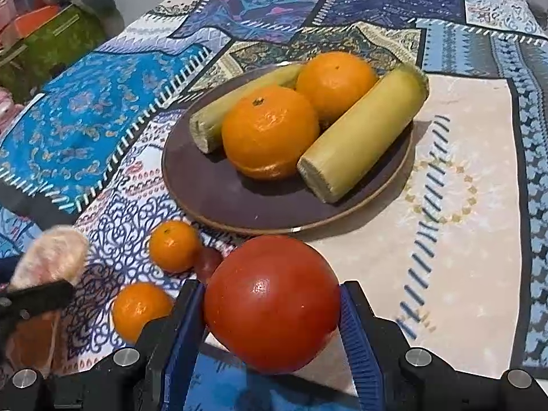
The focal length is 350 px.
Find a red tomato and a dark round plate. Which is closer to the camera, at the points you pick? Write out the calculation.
Red tomato: pixel (271, 301), depth ≈ 10.5 cm
Dark round plate: pixel (214, 194), depth ≈ 25.0 cm
Compare the depths: 10.5 < 25.0
Answer: red tomato
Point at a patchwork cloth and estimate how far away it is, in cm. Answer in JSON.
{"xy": [530, 237], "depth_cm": 17.6}
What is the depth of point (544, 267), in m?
0.16
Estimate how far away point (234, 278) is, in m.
0.11
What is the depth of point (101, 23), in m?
1.41
